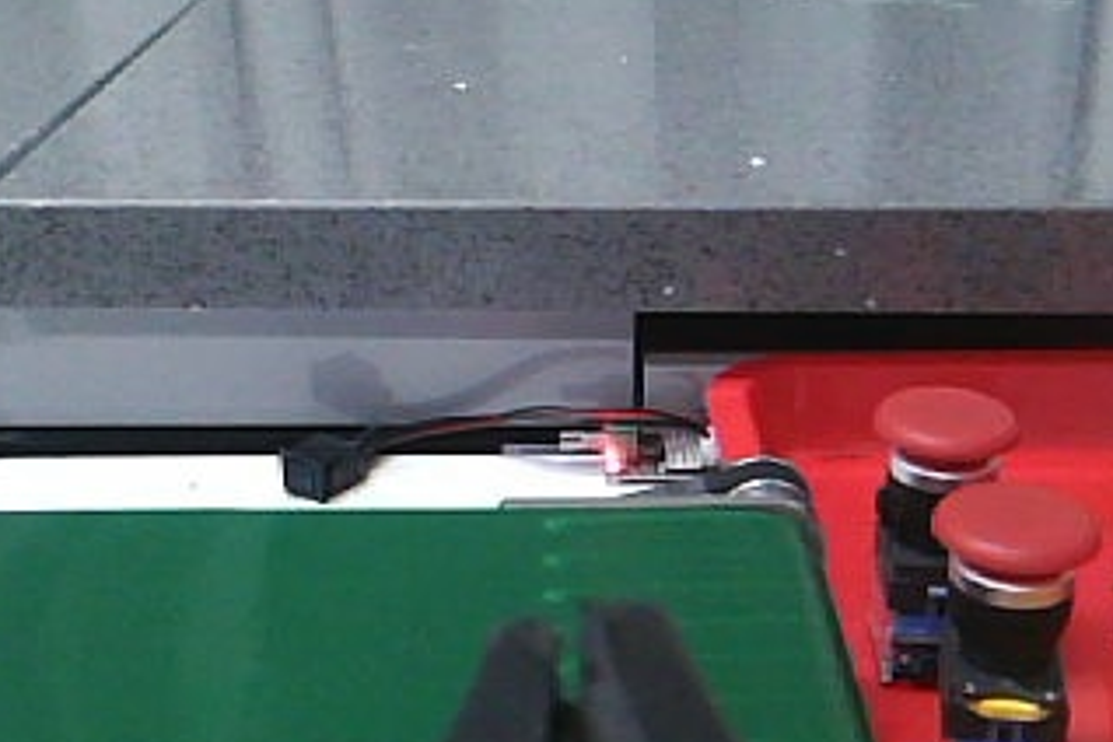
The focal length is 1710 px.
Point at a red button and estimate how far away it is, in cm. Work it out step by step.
Pixel: (1016, 530)
Endpoints: (936, 532), (1097, 532)
Span in the image = 1097 - 936 = 161 px
Physical span ≈ 3.7 cm
Distance = focal length × physical span / span in the image = 1710 × 3.7 / 161 = 39.3 cm
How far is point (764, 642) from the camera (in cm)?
37.0
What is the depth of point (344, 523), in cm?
41.8
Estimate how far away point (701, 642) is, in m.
0.37
